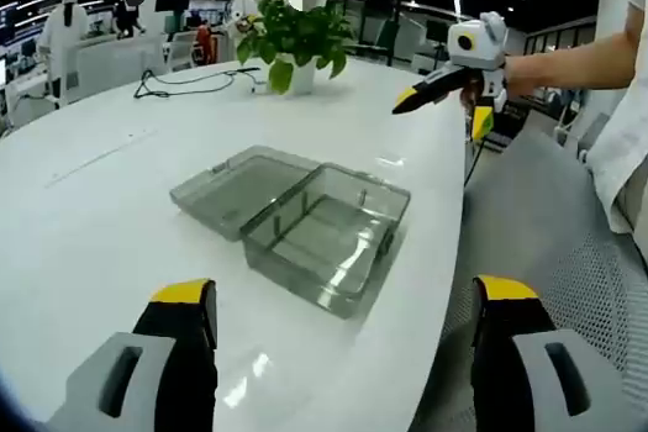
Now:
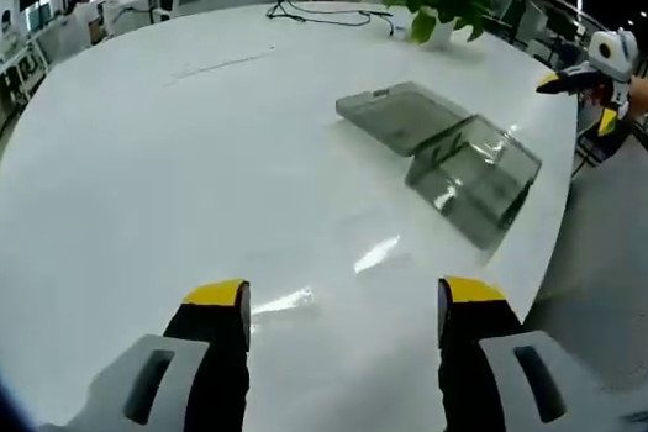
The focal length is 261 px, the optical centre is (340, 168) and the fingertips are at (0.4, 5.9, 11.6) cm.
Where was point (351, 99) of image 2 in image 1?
[187, 184]
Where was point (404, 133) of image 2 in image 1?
[235, 214]
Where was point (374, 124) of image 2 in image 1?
[207, 209]
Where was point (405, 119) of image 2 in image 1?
[246, 191]
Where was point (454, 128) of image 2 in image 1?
[295, 190]
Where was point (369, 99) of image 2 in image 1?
[207, 179]
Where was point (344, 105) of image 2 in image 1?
[180, 194]
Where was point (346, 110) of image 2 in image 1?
[182, 199]
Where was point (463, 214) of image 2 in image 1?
[319, 284]
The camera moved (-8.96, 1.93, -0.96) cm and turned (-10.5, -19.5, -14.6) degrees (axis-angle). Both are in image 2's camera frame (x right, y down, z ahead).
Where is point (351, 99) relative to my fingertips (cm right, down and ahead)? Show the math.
In image 1: (187, 184)
Lens distortion: too large to triangulate
Estimated depth ≈ 32.0 cm
Right of the camera = (x − centre x) × depth ÷ focal length = (351 − 340) × 32.0 ÷ 261 = 1.3 cm
Down from the camera = (y − centre y) × depth ÷ focal length = (99 − 168) × 32.0 ÷ 261 = -8.5 cm
From the fingertips = (right, down, depth) − fingertips = (1.3, -8.5, 32.0) − (0.4, 5.9, 11.6) = (0.9, -14.4, 20.4) cm
Between the fingers? no
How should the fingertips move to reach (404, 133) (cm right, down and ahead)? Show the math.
In image 1: (235, 214)
Lens distortion: too large to triangulate
Estimated depth ≈ 28.7 cm
Right of the camera ≈ 7.2 cm
Down from the camera ≈ -3.9 cm
From the fingertips = (right, down, depth) − fingertips = (7.2, -3.9, 28.7) − (0.4, 5.9, 11.6) = (6.8, -9.8, 17.1) cm
Between the fingers? no
